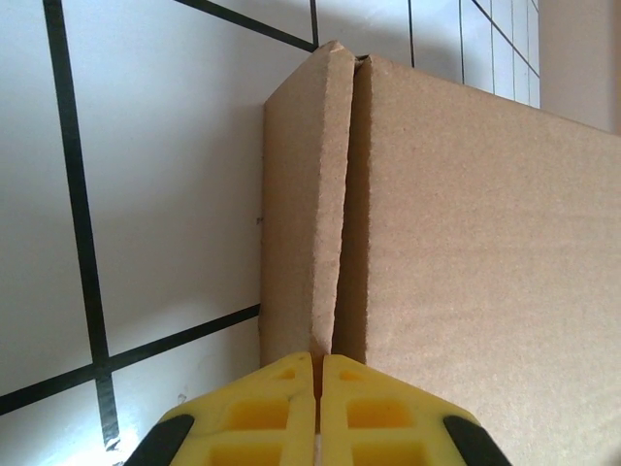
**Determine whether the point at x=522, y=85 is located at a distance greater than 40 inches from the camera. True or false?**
False

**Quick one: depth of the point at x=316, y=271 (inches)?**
Around 3.5 inches

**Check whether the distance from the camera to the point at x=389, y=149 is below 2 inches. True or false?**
False

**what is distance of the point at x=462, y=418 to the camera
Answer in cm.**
Around 6.4 centimetres

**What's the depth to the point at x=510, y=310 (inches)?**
Around 4.9 inches

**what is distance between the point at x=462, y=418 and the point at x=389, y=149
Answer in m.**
Around 0.064 metres

